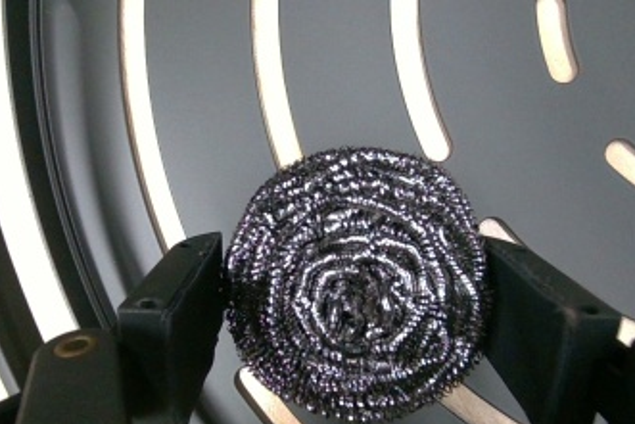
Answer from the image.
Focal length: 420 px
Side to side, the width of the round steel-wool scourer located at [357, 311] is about 4.5 centimetres.
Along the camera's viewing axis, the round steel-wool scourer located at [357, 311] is 6.9 centimetres out.
